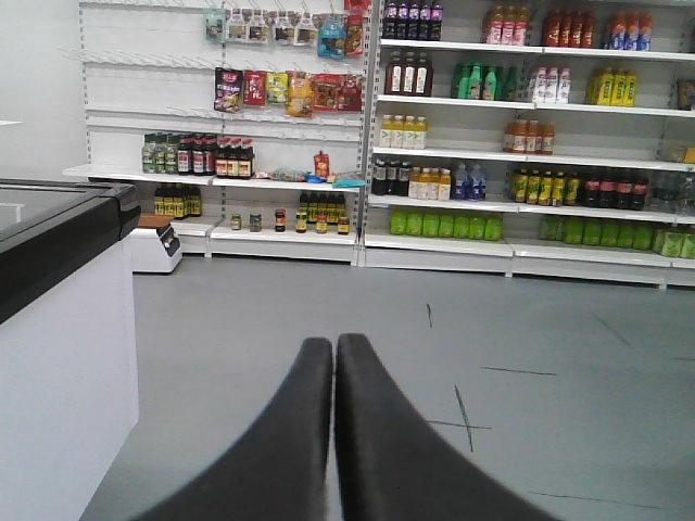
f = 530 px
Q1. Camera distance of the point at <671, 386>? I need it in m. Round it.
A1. About 2.07 metres.

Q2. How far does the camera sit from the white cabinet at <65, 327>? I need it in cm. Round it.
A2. Its depth is about 79 centimetres.

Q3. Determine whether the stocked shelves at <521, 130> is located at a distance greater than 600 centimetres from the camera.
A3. Nope

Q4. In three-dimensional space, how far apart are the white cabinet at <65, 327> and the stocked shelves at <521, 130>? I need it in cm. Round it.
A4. Approximately 295 centimetres.

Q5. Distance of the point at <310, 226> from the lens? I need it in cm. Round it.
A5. Around 342 centimetres.

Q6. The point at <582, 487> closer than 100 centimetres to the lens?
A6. Nope

